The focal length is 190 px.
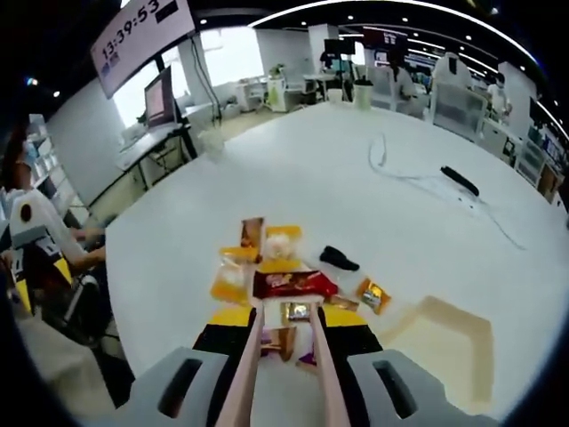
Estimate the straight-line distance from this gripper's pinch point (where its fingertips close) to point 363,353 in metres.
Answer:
0.073

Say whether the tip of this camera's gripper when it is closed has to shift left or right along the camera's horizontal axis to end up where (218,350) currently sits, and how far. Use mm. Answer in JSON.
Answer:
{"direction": "left", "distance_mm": 38}

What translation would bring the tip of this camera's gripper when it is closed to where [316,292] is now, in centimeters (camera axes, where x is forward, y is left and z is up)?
(7.0, -2.0, -2.5)

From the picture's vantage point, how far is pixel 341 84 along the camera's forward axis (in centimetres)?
288.7

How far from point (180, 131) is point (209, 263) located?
1.852 feet

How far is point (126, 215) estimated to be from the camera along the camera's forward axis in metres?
0.385

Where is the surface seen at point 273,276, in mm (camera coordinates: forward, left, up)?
(214, 17, -66)

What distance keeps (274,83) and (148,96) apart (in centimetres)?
329.2

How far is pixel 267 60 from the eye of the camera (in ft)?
12.311

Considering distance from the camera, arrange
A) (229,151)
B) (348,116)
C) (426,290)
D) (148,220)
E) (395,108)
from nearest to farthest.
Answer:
1. (426,290)
2. (148,220)
3. (229,151)
4. (348,116)
5. (395,108)

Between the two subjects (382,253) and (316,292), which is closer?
(316,292)

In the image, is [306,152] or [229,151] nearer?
[306,152]

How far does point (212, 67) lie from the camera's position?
3117 mm

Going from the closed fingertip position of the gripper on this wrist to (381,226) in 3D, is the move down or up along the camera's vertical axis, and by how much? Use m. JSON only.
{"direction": "up", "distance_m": 0.046}

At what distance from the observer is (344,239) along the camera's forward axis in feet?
0.821

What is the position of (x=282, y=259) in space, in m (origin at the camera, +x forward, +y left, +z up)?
(0.228, 0.007, -0.048)

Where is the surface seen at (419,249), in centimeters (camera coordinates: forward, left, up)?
(21.7, -18.6, -4.1)

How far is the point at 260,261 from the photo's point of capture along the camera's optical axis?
23.0 centimetres

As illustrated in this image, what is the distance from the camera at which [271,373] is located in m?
0.145

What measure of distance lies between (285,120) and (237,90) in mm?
4137

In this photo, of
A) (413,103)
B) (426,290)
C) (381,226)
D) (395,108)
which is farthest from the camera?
(413,103)

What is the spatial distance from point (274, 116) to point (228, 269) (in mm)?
3750

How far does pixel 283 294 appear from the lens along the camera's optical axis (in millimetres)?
204

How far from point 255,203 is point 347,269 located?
0.638 ft

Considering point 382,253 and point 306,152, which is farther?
point 306,152

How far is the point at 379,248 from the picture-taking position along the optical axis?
23.2cm

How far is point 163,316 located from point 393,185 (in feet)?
1.455
